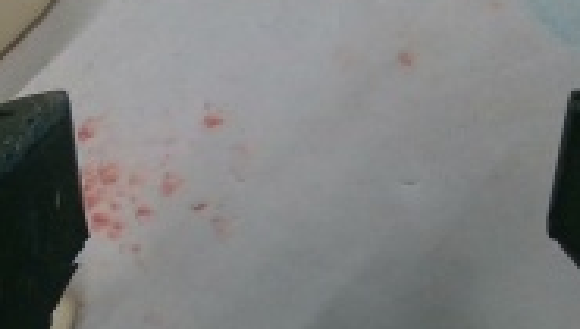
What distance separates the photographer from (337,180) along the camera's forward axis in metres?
0.143

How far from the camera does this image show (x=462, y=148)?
139 mm

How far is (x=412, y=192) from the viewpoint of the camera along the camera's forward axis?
138 millimetres

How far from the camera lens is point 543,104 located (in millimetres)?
139

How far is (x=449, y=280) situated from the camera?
12.8 cm

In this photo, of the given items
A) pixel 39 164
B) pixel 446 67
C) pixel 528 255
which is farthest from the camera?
pixel 446 67

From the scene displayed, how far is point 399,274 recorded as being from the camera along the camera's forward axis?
131mm

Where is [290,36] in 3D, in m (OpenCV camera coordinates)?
(0.000, -0.030, 0.162)

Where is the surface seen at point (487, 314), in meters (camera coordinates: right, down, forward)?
(0.036, 0.027, 0.124)

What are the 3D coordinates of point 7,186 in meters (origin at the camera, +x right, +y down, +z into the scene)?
(-0.035, 0.003, 0.083)

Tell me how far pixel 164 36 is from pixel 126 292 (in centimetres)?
6.6

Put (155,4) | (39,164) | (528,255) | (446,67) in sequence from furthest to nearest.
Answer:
(155,4)
(446,67)
(528,255)
(39,164)

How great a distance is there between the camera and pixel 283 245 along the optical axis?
139 millimetres

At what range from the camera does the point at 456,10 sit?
0.154m

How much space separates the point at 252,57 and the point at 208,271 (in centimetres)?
5.2

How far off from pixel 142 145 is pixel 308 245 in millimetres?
48

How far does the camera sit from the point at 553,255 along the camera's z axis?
126 millimetres

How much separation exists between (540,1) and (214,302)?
0.095 metres

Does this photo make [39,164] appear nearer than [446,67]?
Yes

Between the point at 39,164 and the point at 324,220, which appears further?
the point at 324,220

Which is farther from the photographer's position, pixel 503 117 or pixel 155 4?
pixel 155 4

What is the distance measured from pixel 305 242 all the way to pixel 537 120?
0.053m

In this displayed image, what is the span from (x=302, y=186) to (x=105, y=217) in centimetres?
4.6
